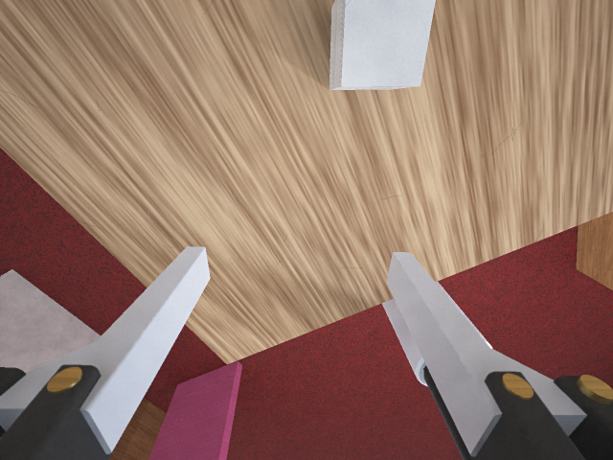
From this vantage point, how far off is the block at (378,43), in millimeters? 122mm
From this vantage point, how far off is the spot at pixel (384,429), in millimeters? 2190mm
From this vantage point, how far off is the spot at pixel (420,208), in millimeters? 212mm
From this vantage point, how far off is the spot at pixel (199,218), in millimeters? 202mm
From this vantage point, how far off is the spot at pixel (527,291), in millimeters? 1535mm
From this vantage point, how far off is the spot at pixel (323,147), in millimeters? 183mm
